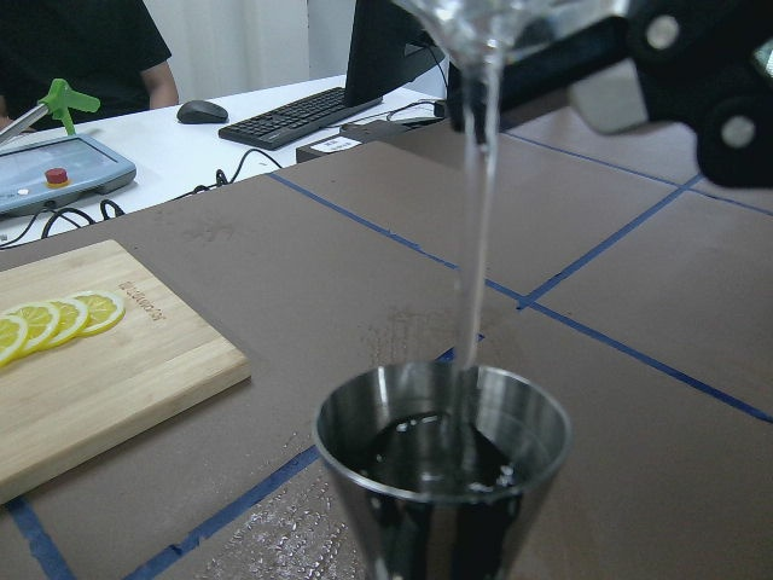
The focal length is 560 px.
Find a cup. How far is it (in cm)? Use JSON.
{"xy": [441, 504], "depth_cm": 8.9}
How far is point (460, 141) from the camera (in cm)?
87.5
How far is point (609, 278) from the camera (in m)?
0.553
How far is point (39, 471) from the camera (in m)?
0.323
